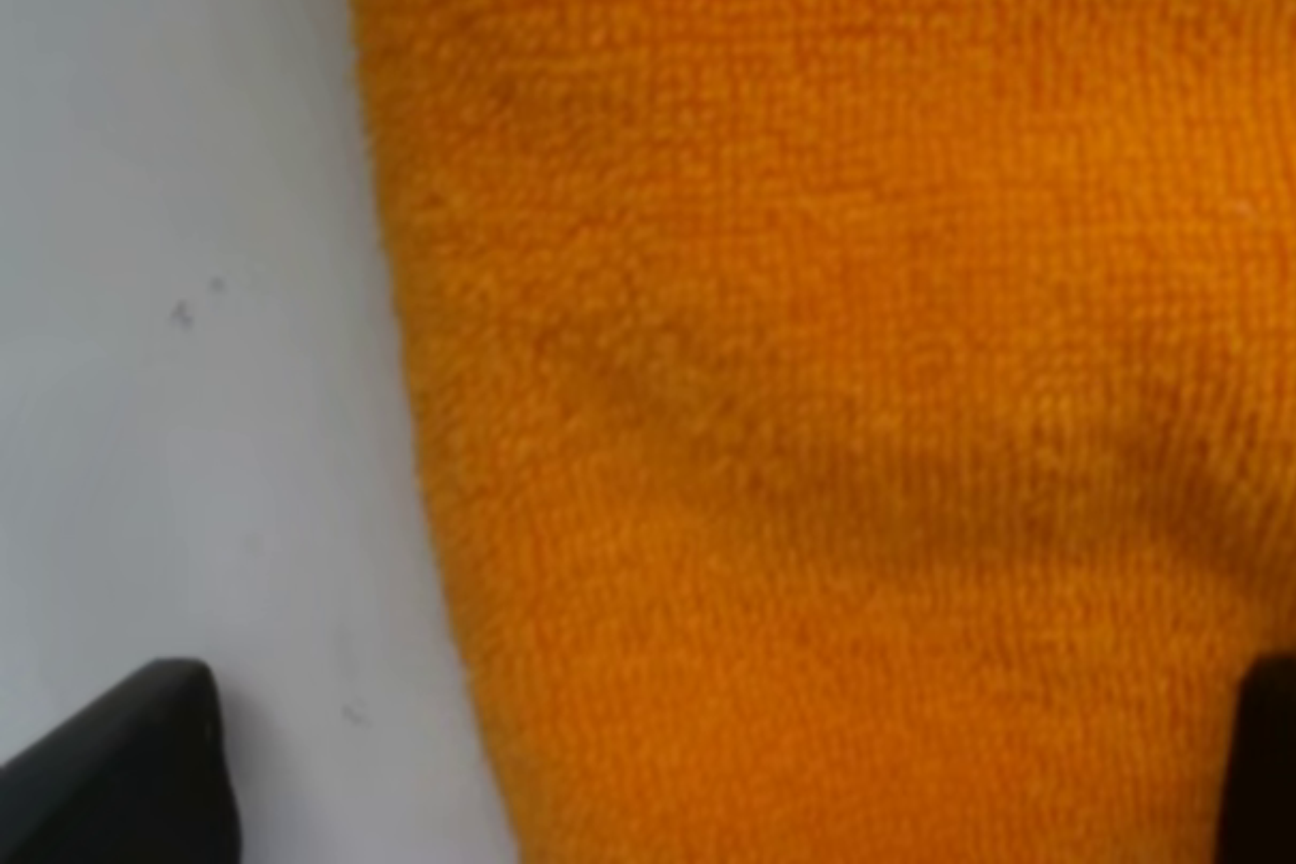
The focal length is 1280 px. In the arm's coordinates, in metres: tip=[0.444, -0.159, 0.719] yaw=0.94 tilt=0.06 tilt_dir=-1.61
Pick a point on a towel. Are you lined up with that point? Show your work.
Towel: at (877, 206)
Going straight down, the gripper lands at: (729, 690)
Offset right in the image: about 0.011 m
Offset up in the image: about 0.048 m
Image right, in the arm's axes = (cos(yaw), sin(yaw)) = (cos(0.94), sin(0.94)) = (0.590, 0.808)
Image up, in the arm's axes = (-sin(yaw), cos(yaw)) = (-0.808, 0.590)
Move = offset right * image right + offset up * image up = 0.011 * (0.590, 0.808) + 0.048 * (-0.808, 0.590) = (-0.032, 0.037) m
Goal = tip + move = (0.444, -0.159) + (-0.032, 0.037) = (0.412, -0.122) m
Length of the move = sqrt((-0.032)^2 + 0.037^2) = 0.049 m
Lined up (within 0.02 m)? 0.049 >= 0.02, so no
